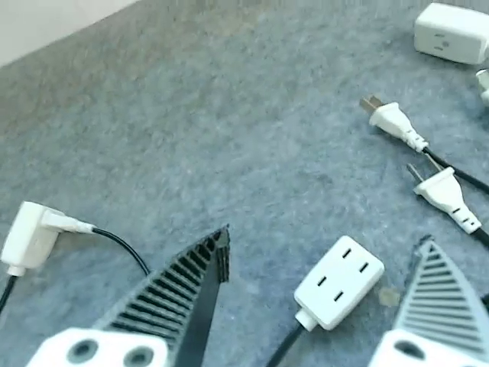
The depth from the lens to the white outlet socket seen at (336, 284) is 20 cm.
